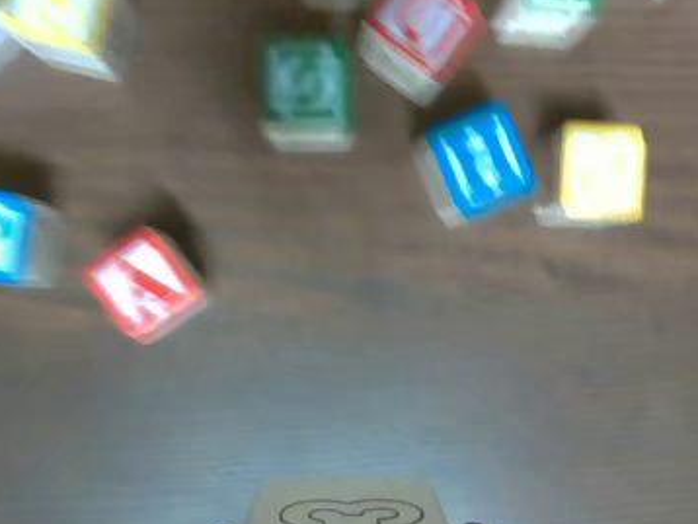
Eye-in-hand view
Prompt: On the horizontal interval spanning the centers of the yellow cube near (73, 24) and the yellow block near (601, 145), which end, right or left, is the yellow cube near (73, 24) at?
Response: Left

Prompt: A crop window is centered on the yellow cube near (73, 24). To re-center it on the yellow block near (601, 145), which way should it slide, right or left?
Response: Right

